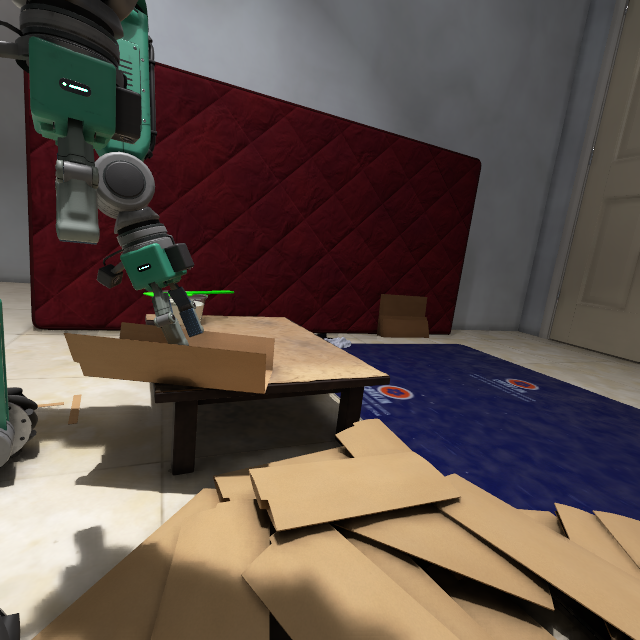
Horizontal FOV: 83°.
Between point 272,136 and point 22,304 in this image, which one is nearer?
point 272,136

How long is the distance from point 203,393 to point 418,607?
344mm

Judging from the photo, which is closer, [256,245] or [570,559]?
[570,559]

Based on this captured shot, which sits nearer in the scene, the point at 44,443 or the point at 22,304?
the point at 44,443

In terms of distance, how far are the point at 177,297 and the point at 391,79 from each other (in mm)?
1638

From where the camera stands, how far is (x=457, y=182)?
1734mm

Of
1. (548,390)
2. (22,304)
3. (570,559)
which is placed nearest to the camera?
(570,559)

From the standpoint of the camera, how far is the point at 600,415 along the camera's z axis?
3.255 ft

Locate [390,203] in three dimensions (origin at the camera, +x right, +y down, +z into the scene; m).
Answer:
(0.316, -0.522, 1.608)

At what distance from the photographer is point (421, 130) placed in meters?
1.774

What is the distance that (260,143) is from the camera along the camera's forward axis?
1.331 metres

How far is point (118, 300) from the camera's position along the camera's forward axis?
1250mm

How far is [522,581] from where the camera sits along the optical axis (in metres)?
0.378

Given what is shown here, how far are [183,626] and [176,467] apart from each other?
0.257m

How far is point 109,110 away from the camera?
0.273 m

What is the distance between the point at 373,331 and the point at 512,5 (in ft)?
5.935

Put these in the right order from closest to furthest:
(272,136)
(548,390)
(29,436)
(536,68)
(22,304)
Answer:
(29,436) → (548,390) → (272,136) → (22,304) → (536,68)

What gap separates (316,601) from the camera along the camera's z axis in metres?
0.319

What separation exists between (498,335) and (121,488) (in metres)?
2.095

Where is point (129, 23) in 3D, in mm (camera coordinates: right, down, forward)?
(-243, -379, 459)

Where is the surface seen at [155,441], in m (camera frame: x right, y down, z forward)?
(-0.287, 0.212, 0.627)

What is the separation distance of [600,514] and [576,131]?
7.680 ft

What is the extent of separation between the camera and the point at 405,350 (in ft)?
4.834
